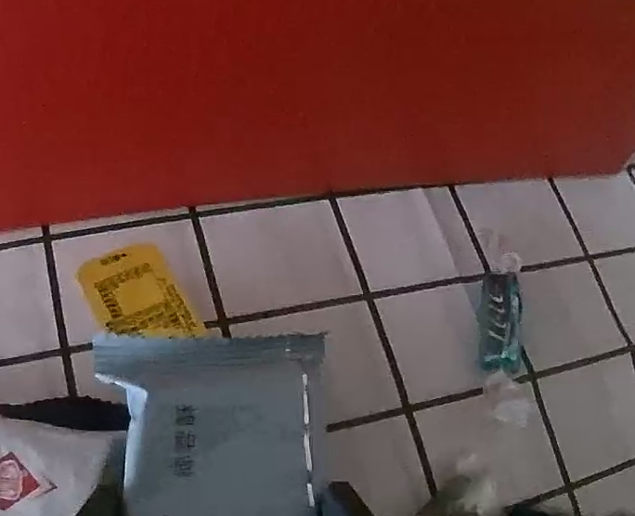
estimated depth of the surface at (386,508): 187 mm
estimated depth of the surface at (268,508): 144 mm
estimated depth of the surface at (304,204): 230 mm
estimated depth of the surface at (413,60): 174 mm
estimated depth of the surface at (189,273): 209 mm
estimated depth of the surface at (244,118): 181 mm
